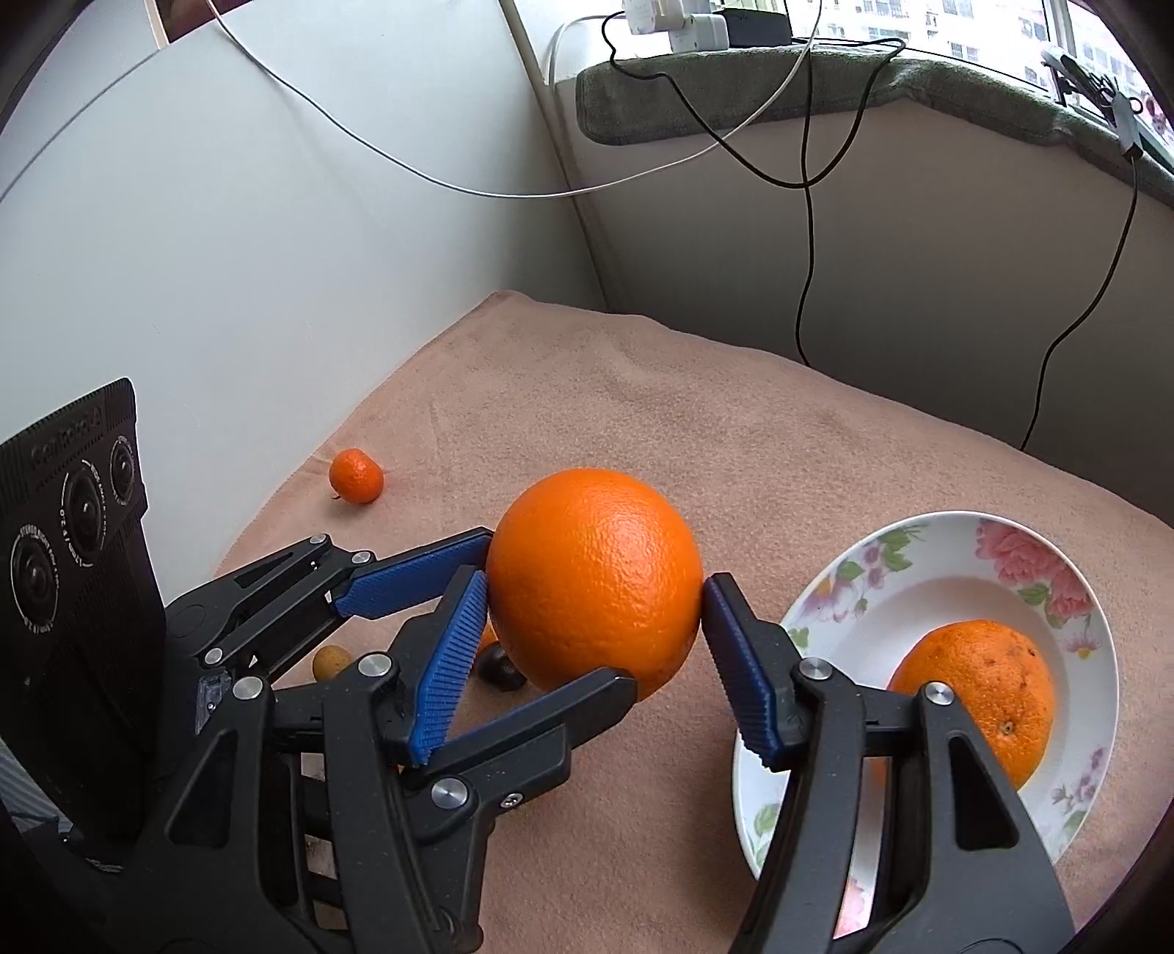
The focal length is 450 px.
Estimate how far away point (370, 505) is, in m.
0.29
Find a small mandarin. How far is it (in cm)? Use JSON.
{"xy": [355, 475], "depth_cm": 27.7}
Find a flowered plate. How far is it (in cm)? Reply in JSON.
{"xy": [946, 557], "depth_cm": 14.2}
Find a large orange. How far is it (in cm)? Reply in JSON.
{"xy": [593, 575], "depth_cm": 10.3}
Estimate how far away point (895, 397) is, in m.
0.35
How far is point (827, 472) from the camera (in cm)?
21.0
